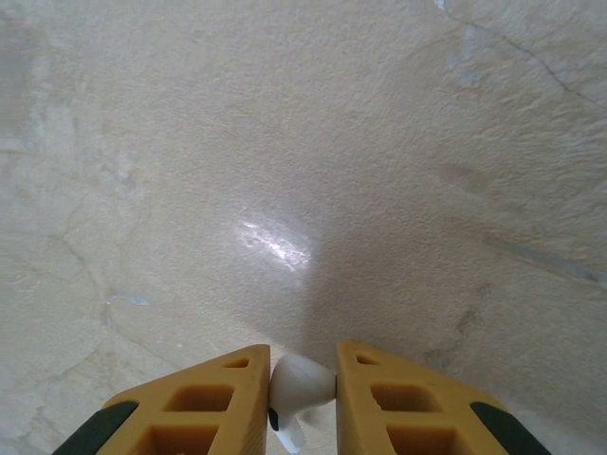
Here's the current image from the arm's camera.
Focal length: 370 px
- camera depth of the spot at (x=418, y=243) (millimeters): 84
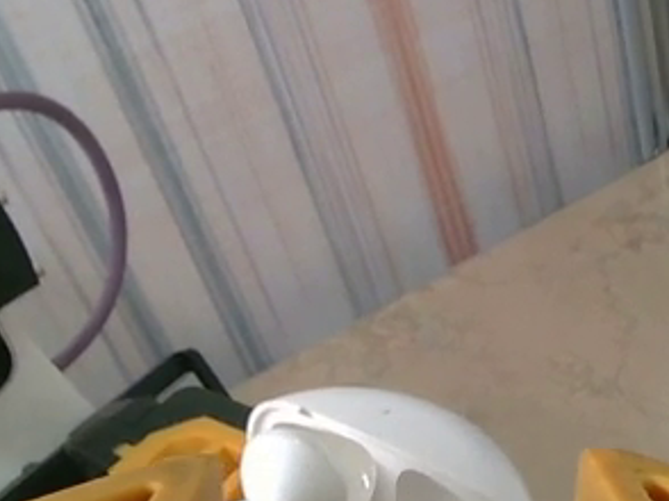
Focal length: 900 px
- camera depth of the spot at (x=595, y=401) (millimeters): 637
